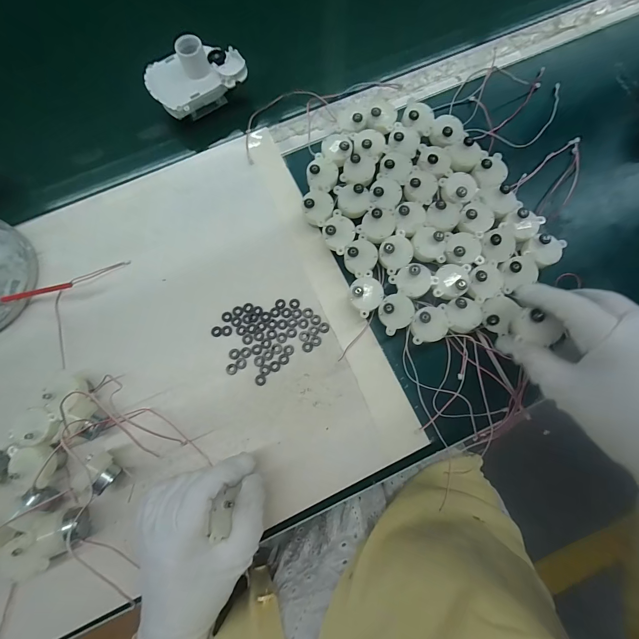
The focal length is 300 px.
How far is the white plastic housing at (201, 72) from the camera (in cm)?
32.8
